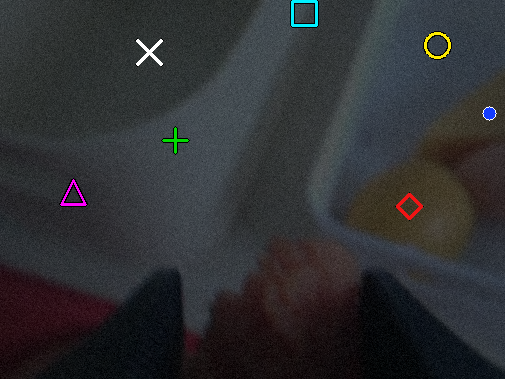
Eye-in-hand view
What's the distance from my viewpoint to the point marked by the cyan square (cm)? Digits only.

28.6

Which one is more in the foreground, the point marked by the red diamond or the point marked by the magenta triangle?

point marked by the magenta triangle

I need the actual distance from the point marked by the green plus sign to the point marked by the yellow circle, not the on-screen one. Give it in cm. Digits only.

24.0

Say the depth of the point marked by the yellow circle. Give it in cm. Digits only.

35.0

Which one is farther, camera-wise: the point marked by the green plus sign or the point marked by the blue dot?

point marked by the blue dot

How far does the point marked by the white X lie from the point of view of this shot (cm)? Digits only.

36.6

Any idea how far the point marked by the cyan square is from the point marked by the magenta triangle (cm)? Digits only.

16.1

